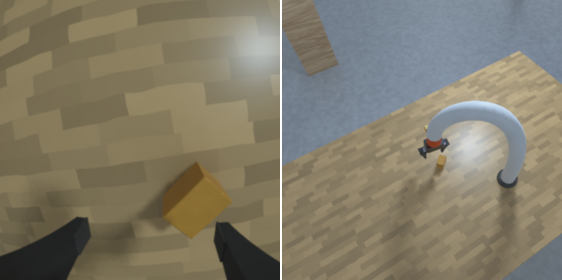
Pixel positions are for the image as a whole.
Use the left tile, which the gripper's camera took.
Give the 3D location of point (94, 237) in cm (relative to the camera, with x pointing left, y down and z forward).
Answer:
(6.0, 12.0, 22.8)

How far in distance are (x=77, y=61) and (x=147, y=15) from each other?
89 mm

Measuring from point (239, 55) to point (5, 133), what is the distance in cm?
29.5

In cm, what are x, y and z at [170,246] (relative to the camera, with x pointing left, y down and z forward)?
(-3.2, 12.6, 21.6)

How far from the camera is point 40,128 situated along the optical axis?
21.8 cm

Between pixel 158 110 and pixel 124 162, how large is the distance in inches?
2.46

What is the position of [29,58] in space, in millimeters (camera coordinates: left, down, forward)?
(138, -97, 209)

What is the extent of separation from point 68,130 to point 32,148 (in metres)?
0.057

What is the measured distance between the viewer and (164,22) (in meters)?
0.182

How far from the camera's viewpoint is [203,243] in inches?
8.24

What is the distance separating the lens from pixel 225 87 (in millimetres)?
182

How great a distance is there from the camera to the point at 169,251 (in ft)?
0.712

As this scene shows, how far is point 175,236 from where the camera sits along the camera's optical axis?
21.3 cm

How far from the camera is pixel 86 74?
20.1cm

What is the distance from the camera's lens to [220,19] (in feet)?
0.565

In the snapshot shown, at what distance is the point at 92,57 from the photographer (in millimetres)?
198
